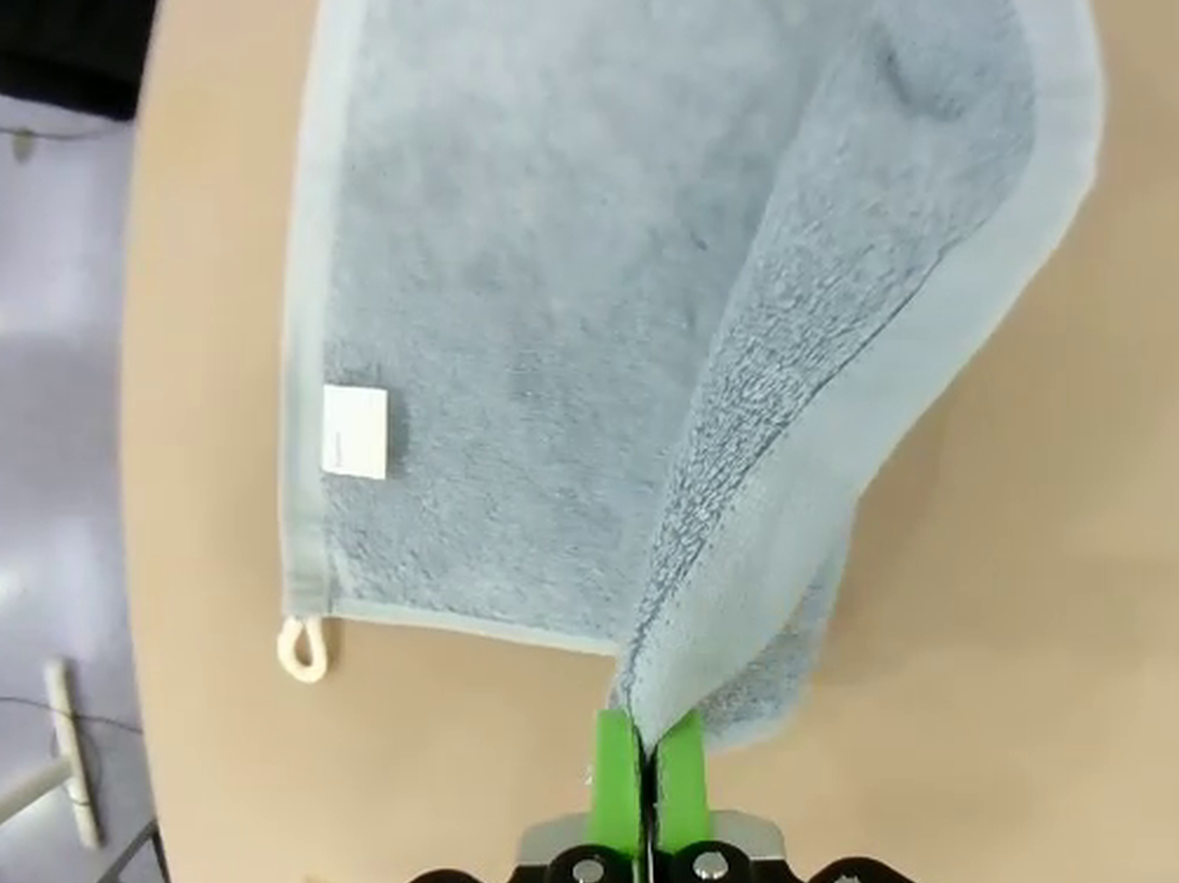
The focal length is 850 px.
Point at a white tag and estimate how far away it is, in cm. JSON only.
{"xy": [360, 428], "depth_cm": 28.6}
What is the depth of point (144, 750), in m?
1.585
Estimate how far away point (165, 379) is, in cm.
30.4
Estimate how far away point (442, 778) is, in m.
0.319
